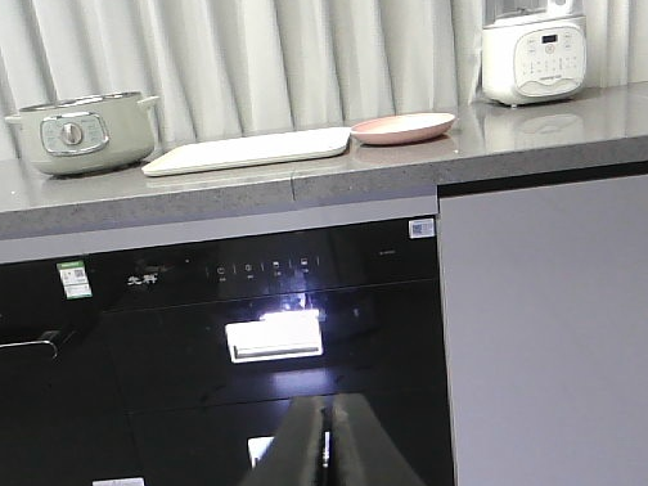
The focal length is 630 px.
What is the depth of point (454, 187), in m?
1.022
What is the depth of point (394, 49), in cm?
153.2
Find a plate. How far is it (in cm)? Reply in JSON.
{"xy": [394, 126], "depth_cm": 127.8}
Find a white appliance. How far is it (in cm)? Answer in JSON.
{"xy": [532, 62], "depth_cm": 132.8}
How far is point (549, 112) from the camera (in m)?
1.299
